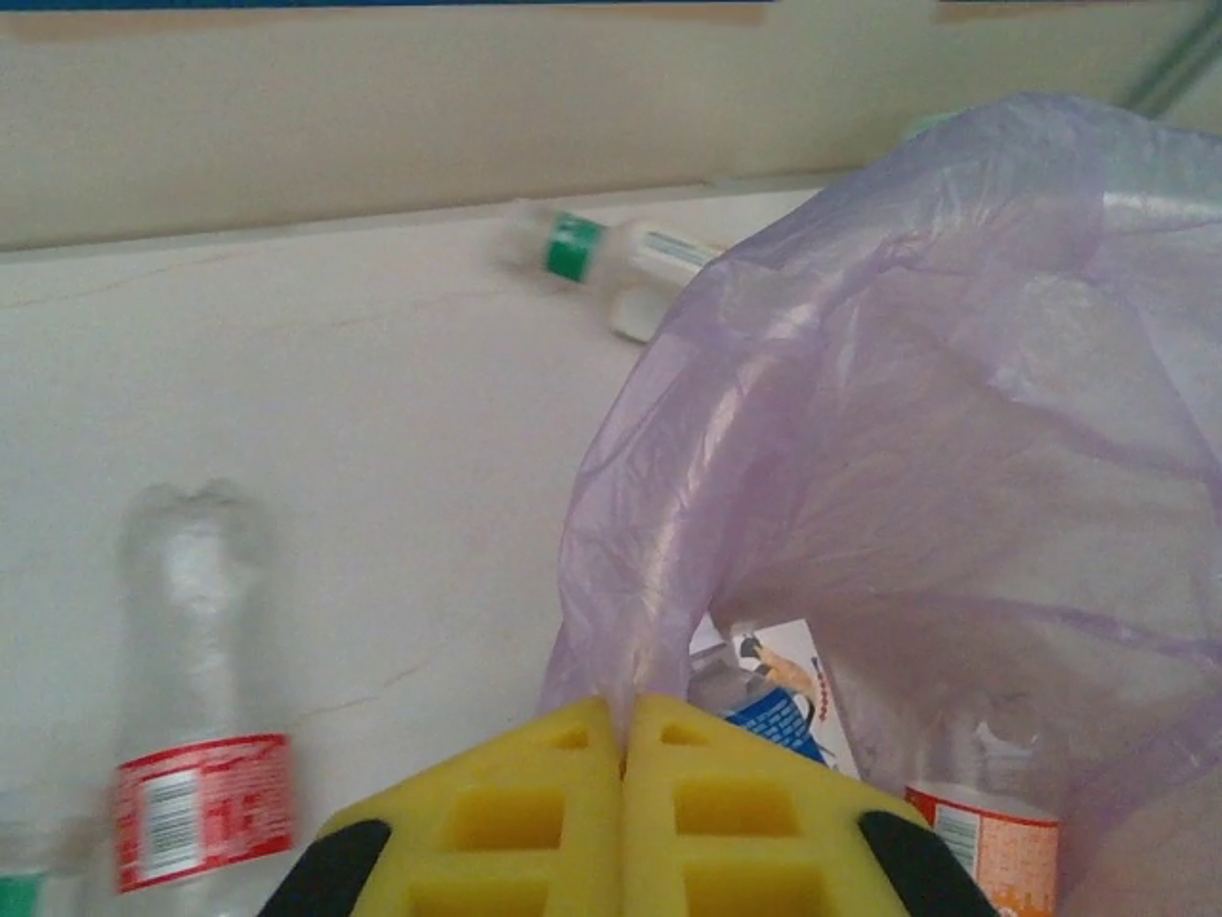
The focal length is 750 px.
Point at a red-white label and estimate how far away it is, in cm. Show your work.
Pixel: (201, 807)
Endpoints: (185, 745), (216, 868)
Apparent size = √((216 − 185)² + (868 − 745)²) = 127 px
Actual size ≈ 4.6 cm
Depth = focal length × actual size / apparent size = 750 × 4.6 / 127 = 27.2 cm
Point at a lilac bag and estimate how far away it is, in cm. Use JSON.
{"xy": [919, 425], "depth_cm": 20.6}
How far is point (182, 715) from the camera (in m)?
0.309
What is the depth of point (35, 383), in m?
0.397
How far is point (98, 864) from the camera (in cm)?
30.4
